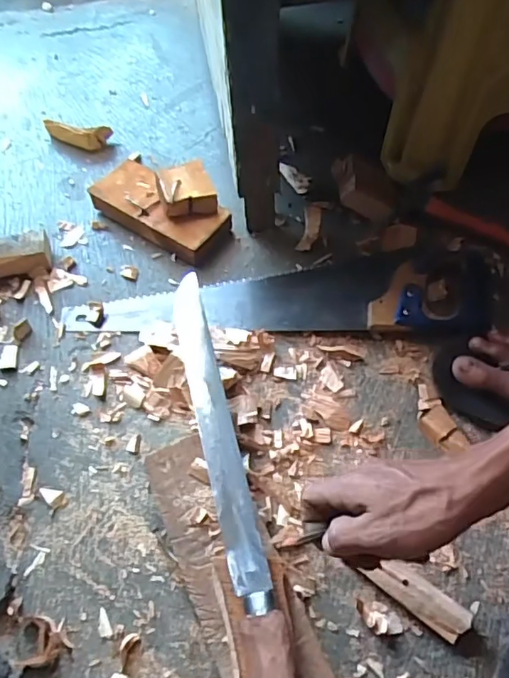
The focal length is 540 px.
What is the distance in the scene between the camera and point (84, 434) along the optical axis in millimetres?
560

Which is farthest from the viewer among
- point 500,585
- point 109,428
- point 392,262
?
point 392,262

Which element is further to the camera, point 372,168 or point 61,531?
point 372,168

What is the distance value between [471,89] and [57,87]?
0.609 m

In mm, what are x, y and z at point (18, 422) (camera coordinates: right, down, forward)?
(-247, 87, 568)

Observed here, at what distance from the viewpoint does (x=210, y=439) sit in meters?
0.477

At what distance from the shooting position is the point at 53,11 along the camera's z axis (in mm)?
944

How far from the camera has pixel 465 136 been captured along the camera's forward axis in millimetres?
653

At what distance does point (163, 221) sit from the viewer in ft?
2.172

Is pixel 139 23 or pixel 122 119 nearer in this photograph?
pixel 122 119

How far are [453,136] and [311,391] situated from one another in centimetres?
36.5

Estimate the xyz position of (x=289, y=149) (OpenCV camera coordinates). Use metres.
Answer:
(0.051, -0.273, 0.783)

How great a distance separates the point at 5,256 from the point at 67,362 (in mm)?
151

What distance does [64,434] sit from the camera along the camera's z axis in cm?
56.0

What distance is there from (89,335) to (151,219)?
0.162 m

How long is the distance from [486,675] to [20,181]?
77.1cm

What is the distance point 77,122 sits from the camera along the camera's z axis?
811 millimetres

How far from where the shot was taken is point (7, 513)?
0.521 metres

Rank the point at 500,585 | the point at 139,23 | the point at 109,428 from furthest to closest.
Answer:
the point at 139,23 > the point at 109,428 > the point at 500,585

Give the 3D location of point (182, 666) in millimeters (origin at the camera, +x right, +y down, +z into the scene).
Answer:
(-61, 276, 457)

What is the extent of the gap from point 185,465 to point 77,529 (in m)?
0.118

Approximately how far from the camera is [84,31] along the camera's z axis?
912 millimetres

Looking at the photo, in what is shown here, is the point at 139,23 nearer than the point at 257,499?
No
